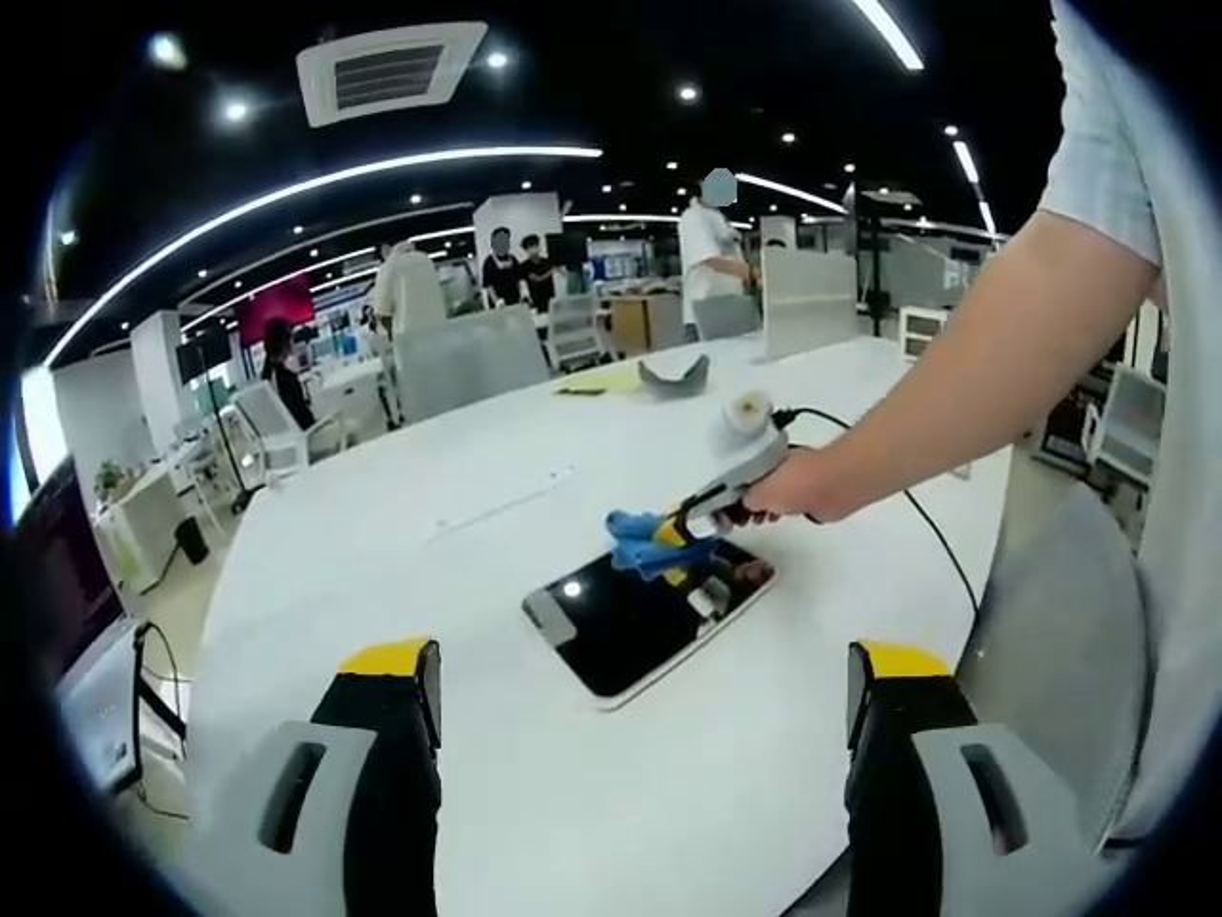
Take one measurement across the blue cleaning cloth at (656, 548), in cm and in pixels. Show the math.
Physical size: about 10.7 cm
Edge pixels: (608, 530), (696, 563)
Size in pixels = sqrt((696 - 608)^2 + (563 - 530)^2) = 94 px
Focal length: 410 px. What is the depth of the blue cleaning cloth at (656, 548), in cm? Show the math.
Distance from the camera = focal length * physical size / size in pixels = 410 * 10.7 / 94 = 46.7 cm
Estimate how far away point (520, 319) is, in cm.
122.2
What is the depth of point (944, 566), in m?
0.37
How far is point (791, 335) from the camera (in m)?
1.26
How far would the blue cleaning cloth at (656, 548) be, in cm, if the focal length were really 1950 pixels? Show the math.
Distance from the camera = focal length * physical size / size in pixels = 1950 * 10.7 / 94 = 222.0 cm
